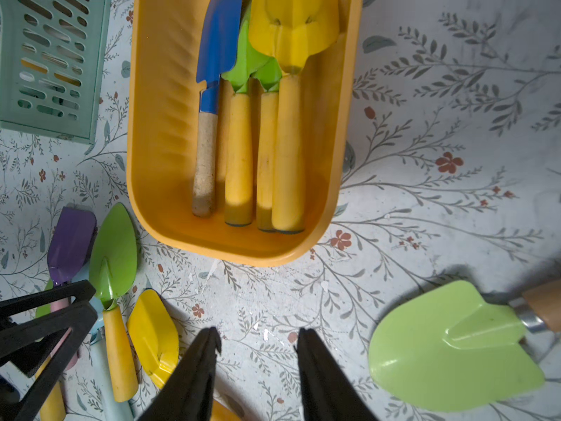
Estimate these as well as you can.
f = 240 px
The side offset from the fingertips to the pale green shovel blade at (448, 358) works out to 13.6 centimeters right.
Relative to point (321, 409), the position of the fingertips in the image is higher.
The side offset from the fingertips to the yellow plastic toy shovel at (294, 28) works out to 2.2 centimeters right.
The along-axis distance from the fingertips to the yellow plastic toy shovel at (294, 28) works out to 13.1 centimeters.
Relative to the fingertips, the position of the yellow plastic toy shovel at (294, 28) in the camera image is higher.
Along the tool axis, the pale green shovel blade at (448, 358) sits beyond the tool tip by 4.5 centimeters.
